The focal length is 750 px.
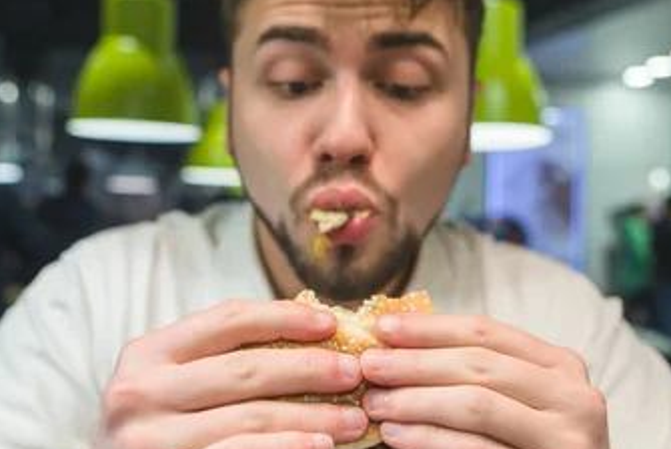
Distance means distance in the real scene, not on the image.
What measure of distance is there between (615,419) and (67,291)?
0.95m

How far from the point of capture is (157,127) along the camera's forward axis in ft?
12.9

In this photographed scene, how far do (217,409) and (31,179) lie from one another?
25.7 ft

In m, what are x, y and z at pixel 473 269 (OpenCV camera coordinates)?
(0.27, 0.09, 1.46)

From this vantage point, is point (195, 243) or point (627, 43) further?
point (627, 43)

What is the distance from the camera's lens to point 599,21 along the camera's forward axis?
5.83m

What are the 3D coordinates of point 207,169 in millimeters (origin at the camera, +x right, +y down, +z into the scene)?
(-815, -349, 4779)

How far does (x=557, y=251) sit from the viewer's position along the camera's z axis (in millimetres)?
4930

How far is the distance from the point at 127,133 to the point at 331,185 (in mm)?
3359

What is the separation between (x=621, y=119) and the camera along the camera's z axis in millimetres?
4246

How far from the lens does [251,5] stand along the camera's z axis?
126cm

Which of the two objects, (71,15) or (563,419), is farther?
(71,15)

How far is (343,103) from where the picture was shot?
1.13 m

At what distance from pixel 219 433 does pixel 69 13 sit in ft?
26.7

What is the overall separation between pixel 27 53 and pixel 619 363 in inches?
346

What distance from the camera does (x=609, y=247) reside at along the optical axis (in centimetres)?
416

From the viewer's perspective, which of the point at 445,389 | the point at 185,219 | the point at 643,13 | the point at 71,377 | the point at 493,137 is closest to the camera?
the point at 445,389

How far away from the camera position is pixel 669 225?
4072 mm

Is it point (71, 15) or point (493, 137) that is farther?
point (71, 15)

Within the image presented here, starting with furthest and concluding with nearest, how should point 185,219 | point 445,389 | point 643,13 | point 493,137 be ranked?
point 643,13 → point 493,137 → point 185,219 → point 445,389

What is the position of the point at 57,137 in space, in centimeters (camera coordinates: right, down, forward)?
(-314, -98, 848)

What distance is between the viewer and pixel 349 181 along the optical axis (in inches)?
44.8

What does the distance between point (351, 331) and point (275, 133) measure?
43 centimetres
